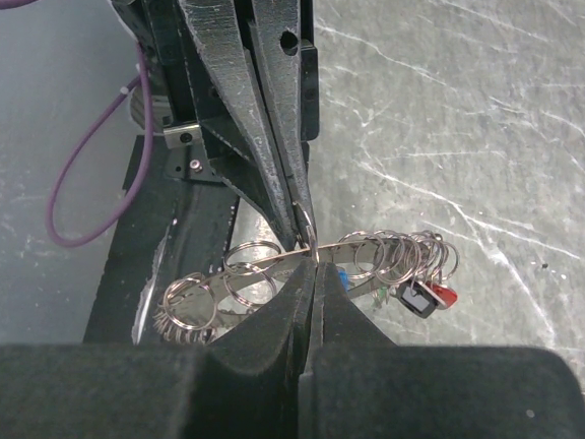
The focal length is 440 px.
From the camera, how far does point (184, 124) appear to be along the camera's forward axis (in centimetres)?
22.6

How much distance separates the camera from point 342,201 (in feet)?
1.467

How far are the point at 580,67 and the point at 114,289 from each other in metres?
0.545

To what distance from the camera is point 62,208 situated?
19.26 inches

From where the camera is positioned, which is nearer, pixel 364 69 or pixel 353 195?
pixel 353 195

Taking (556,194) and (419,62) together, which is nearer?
(556,194)

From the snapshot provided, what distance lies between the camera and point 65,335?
442 mm

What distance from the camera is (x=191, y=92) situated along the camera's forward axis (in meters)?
0.198

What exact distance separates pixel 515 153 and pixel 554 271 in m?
0.126

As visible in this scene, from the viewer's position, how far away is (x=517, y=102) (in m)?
0.453

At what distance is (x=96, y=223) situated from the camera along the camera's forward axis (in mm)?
477

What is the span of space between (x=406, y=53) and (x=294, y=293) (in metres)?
0.455

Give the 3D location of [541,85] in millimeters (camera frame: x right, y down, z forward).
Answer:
(272, -146, 454)

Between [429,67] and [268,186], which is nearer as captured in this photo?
[268,186]

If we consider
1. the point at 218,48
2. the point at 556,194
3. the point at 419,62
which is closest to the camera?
the point at 218,48

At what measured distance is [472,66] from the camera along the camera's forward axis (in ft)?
1.559

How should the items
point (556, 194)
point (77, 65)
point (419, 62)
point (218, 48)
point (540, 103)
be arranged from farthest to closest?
1. point (77, 65)
2. point (419, 62)
3. point (540, 103)
4. point (556, 194)
5. point (218, 48)

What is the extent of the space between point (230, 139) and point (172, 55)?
4.3cm

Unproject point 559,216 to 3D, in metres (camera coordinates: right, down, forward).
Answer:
(0.261, -0.002, 0.407)

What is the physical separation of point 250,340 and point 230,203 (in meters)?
0.387

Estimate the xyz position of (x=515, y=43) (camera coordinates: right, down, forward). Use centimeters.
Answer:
(25.4, -20.1, 47.7)

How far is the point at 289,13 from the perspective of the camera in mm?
173

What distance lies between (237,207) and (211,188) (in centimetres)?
3.5
